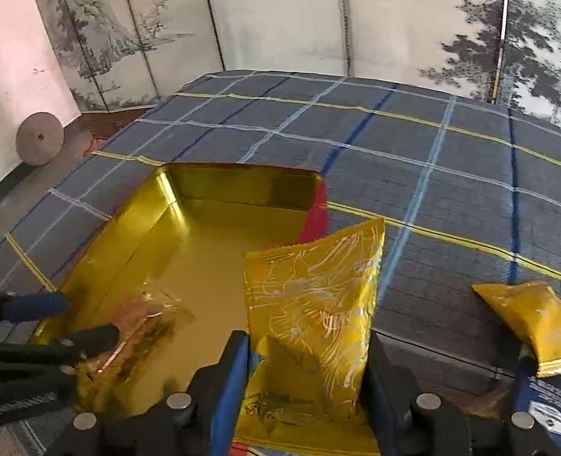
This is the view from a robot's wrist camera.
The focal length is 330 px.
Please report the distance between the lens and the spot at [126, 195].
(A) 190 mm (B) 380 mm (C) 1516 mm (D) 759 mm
(B)
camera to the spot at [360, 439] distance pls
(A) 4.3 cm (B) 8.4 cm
(B)
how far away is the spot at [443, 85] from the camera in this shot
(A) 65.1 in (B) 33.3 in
(B)
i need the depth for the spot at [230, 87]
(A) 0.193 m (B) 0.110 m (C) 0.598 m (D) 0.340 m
(C)
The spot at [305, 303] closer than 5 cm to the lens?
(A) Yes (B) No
(B)
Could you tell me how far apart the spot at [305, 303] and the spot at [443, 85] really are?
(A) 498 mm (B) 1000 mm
(B)
